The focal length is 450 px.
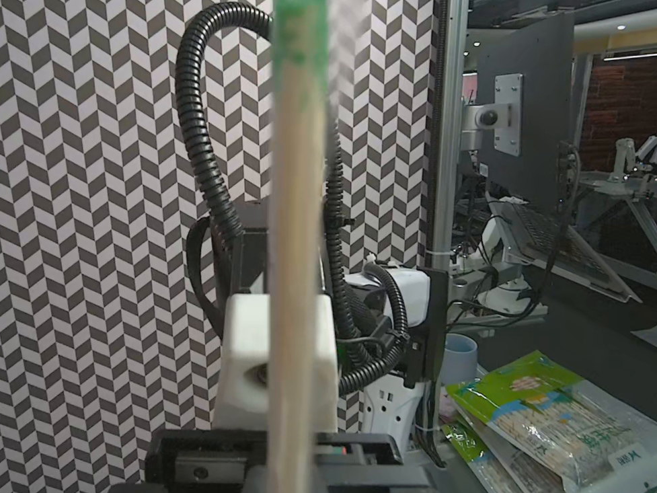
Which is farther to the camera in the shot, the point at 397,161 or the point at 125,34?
the point at 397,161

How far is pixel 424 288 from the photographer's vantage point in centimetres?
49.0

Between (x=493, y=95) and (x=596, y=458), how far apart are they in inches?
19.52

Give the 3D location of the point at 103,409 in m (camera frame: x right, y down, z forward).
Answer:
(-0.337, 0.229, 0.641)

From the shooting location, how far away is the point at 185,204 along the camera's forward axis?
60.6cm

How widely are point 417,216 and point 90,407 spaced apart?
569 millimetres

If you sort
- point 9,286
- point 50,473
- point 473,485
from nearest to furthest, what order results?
point 9,286 → point 50,473 → point 473,485

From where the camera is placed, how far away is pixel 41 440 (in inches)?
24.35

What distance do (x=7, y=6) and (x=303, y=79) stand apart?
60.2cm

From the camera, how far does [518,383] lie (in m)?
0.830

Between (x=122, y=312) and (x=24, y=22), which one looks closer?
(x=24, y=22)

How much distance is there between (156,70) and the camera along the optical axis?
1.788 ft

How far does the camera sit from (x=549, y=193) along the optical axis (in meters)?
0.604

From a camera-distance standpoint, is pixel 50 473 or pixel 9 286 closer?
pixel 9 286

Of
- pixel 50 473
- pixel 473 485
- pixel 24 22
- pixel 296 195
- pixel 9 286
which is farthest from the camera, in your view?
pixel 473 485

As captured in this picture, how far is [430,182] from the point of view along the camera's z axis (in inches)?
28.23

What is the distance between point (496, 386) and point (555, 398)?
0.083m

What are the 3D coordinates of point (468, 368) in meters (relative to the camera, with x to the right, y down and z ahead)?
(0.274, 0.230, 0.988)

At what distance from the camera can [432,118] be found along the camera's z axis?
2.286 feet

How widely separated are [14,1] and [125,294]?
1.217 feet

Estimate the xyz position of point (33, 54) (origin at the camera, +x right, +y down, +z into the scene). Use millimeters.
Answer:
(-355, -216, 487)

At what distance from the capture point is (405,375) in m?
0.509

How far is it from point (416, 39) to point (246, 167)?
11.77 inches
